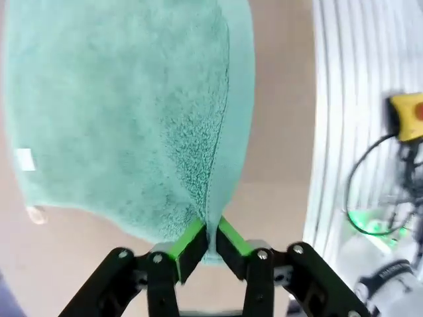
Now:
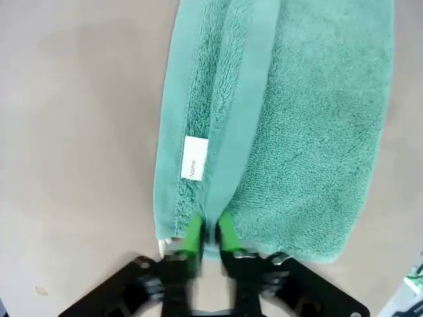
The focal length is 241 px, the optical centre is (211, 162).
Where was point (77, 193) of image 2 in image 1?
[12, 195]
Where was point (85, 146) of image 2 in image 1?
[7, 169]
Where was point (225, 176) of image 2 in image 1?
[43, 166]
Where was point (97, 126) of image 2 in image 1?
[8, 158]
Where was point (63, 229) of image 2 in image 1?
[14, 217]
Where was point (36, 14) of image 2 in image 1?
out of view
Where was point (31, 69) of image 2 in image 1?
out of view
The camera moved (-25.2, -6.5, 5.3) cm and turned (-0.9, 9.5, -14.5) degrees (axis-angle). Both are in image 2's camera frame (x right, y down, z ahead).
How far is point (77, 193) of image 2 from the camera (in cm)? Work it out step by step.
Same point in image 1: (12, 195)
Lens distortion: too large to triangulate
Depth by eye ≈ 17.9 cm
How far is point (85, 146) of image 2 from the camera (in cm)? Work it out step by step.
Same point in image 1: (7, 169)
Lens distortion: too large to triangulate
Depth by eye ≈ 16.8 cm
